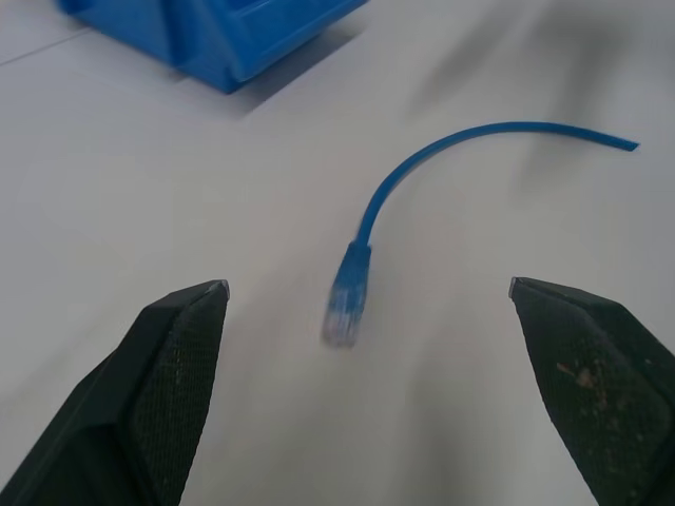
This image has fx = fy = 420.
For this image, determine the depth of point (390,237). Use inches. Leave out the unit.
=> 7.0
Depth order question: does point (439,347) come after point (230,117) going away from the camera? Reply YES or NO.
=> NO.
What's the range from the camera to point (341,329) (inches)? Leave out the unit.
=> 5.9
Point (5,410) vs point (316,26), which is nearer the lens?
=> point (5,410)
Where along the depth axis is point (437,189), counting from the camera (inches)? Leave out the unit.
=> 7.9
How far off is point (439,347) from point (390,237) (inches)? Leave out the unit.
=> 2.1
